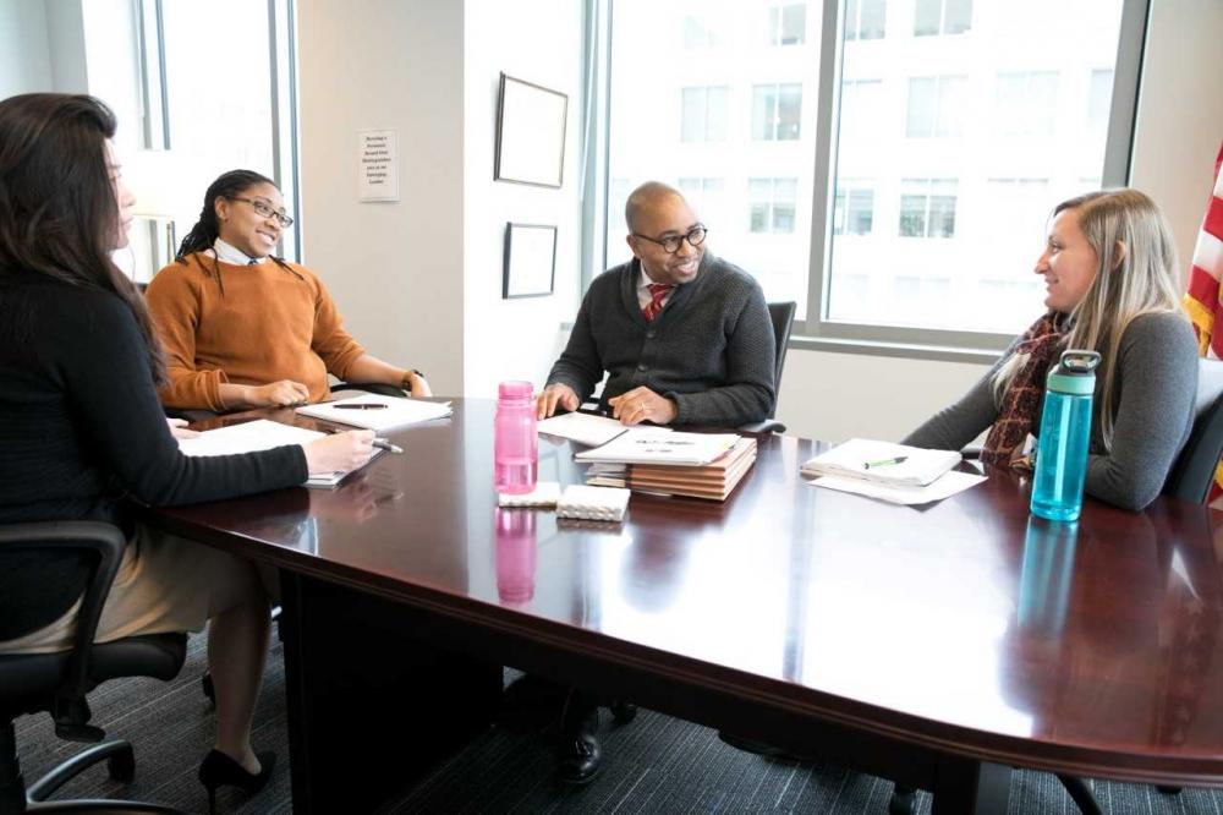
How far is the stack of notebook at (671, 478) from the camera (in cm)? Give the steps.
Edges: (587, 482), (757, 451)
True size: about 28.2 cm
Size in pixels = sqrt((757 - 587)^2 + (482 - 451)^2) = 173 px
Focal length: about 860 px
Distance from the camera = focal length * true size / size in pixels = 860 * 28.2 / 173 = 140.2 cm
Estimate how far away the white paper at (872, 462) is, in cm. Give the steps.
Edges: (802, 470), (960, 455)
True size: about 28.2 cm
Size in pixels = sqrt((960 - 802)^2 + (470 - 455)^2) = 159 px
Distance from the camera = focal length * true size / size in pixels = 860 * 28.2 / 159 = 152.5 cm
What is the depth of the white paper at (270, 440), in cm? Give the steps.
Edges: (178, 439), (342, 480)
True size: about 31.9 cm
Size in pixels = sqrt((342 - 178)^2 + (480 - 439)^2) = 169 px
Distance from the camera = focal length * true size / size in pixels = 860 * 31.9 / 169 = 162.3 cm
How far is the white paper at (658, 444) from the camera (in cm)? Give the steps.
Edges: (577, 457), (740, 437)
True size: about 28.3 cm
Size in pixels = sqrt((740 - 577)^2 + (457 - 437)^2) = 164 px
Distance from the camera = focal length * true size / size in pixels = 860 * 28.3 / 164 = 148.4 cm
